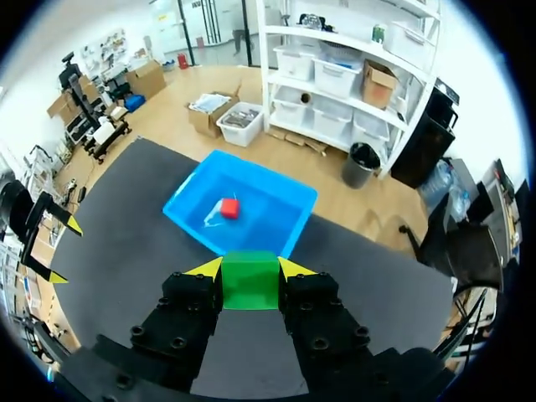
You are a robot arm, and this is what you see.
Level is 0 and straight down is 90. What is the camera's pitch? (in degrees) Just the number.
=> 61
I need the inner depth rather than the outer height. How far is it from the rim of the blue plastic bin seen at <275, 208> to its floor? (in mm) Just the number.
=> 69
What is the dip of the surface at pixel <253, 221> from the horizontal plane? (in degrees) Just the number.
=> 1
